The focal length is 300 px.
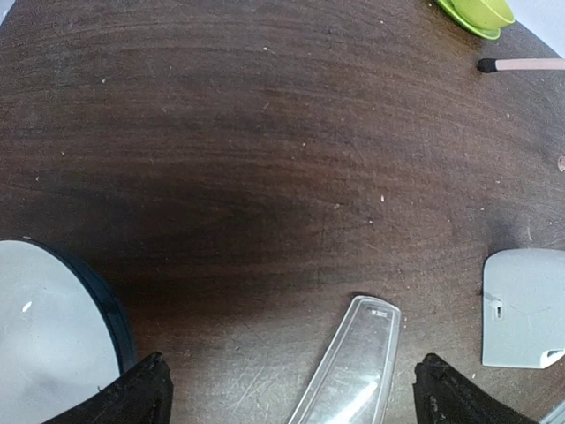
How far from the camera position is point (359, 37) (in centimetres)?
24.5

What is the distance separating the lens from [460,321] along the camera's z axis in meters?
0.222

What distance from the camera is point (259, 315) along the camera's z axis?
181 mm

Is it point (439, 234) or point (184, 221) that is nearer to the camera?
point (184, 221)

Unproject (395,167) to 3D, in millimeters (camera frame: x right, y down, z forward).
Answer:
(85, -43, 227)

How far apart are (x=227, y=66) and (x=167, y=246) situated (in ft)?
0.461

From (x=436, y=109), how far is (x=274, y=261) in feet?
0.706

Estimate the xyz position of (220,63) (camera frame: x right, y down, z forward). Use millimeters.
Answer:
(-54, -121, 203)

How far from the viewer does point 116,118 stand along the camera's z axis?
17.6 centimetres

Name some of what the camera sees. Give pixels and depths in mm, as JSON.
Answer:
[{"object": "cover", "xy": [349, 367], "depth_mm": 190}, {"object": "metronome", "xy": [523, 307], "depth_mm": 192}]

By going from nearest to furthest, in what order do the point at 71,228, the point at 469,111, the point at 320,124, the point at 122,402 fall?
the point at 122,402 < the point at 71,228 < the point at 320,124 < the point at 469,111

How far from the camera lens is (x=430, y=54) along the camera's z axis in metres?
0.270

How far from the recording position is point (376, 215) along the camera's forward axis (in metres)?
0.215

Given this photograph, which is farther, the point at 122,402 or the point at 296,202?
the point at 296,202

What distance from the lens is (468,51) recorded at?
0.297m

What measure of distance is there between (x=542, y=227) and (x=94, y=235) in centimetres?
45.7

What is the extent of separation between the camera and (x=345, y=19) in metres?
0.245

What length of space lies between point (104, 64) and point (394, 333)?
12.00 inches
